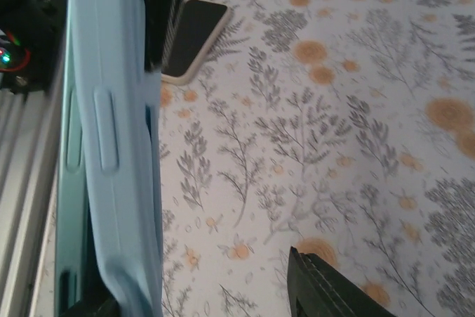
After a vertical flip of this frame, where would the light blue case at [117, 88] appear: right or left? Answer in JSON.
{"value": "left"}
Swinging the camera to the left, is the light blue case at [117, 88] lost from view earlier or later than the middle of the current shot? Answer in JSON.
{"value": "later"}
